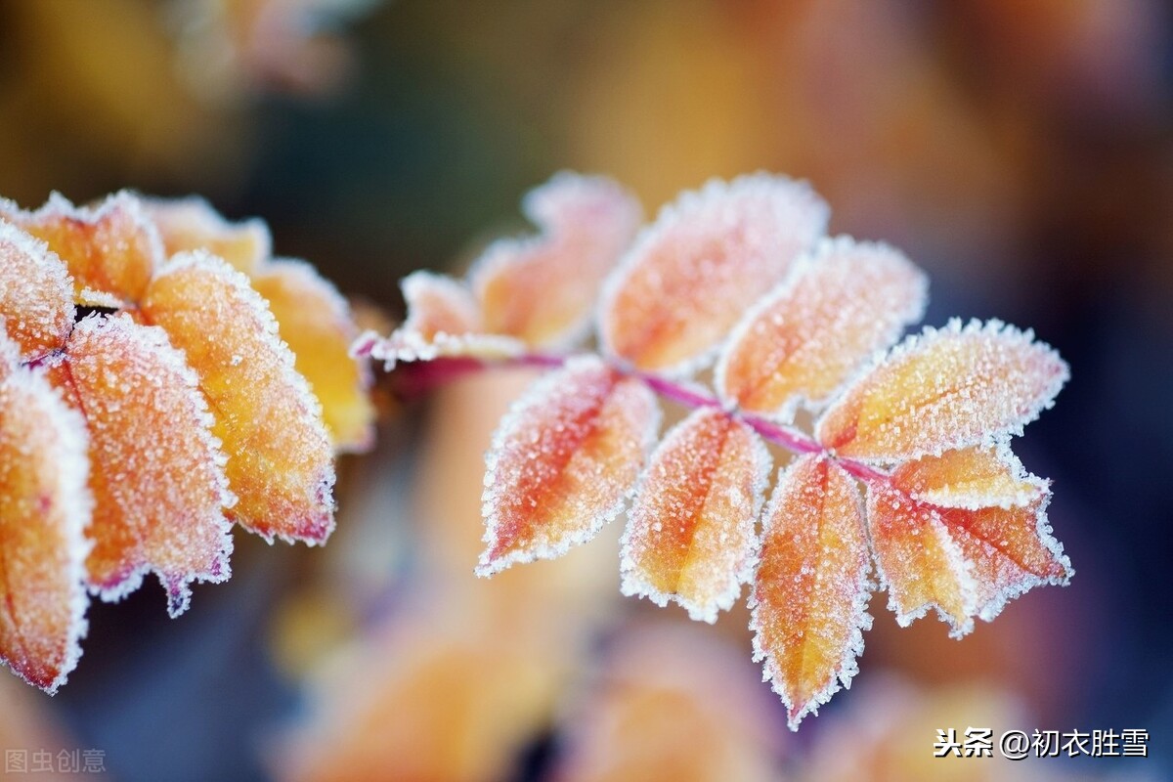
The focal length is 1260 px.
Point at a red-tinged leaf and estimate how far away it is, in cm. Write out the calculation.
Position in the image: (146, 459)
Endpoints: (112, 317), (181, 612)
Apparent size = sqrt((181 - 112)^2 + (612 - 317)^2) = 303 px
Actual size ≈ 2.2 cm
Distance = focal length * actual size / apparent size = 1260 * 2.2 / 303 = 9.1 cm
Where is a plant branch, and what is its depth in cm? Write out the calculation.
Position in the image: (659, 385)
Endpoints: (406, 364), (888, 476)
Apparent size = sqrt((888 - 406)^2 + (476 - 364)^2) = 495 px
Actual size ≈ 4.5 cm
Distance = focal length * actual size / apparent size = 1260 * 4.5 / 495 = 11.5 cm
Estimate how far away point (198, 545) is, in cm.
9.1
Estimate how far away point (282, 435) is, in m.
0.095
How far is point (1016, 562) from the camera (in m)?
0.097
